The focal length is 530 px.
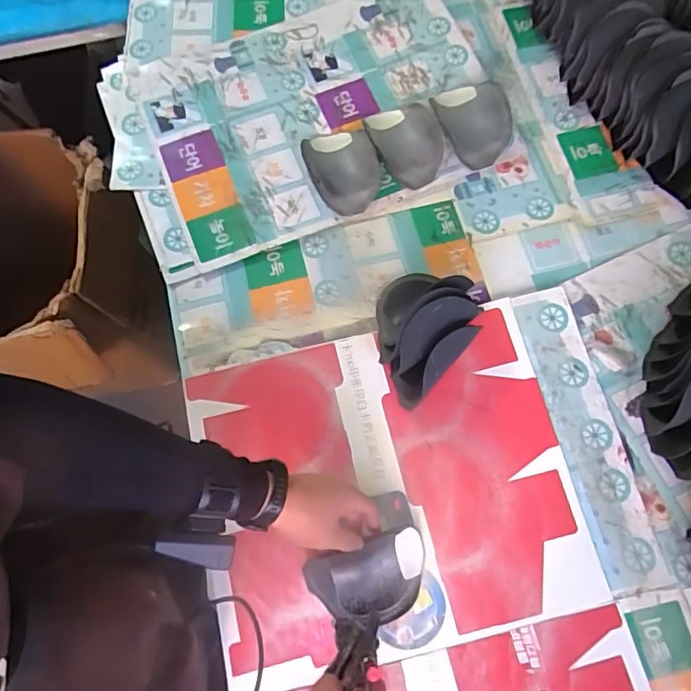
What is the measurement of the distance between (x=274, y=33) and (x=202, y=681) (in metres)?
0.963

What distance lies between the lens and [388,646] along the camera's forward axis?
0.624 metres

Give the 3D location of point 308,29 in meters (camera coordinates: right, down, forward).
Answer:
(-0.064, -0.546, 0.914)

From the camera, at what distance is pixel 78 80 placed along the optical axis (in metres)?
1.409

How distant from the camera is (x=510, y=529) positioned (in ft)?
2.174

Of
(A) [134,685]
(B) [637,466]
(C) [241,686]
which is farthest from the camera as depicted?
(B) [637,466]

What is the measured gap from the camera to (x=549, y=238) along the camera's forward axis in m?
0.794

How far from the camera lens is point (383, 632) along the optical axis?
0.629 metres

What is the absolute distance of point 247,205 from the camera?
2.628 feet

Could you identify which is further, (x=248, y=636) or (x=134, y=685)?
(x=248, y=636)

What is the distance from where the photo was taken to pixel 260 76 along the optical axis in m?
0.895

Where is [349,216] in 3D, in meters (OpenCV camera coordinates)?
(0.006, -0.196, 0.802)

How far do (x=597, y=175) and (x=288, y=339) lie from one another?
547mm

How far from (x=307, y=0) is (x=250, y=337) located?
64.1 cm

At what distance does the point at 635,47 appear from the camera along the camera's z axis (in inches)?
30.36

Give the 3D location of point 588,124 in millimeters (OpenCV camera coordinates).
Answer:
(393, -357, 853)

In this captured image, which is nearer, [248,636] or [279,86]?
[248,636]

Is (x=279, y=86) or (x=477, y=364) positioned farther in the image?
(x=279, y=86)

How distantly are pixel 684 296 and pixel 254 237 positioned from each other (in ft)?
2.073

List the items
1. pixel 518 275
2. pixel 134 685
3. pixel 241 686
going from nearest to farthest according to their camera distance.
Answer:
pixel 134 685 < pixel 241 686 < pixel 518 275

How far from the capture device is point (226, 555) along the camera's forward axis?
1.546 feet

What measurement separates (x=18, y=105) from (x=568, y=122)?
1.478m

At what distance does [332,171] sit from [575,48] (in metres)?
0.430
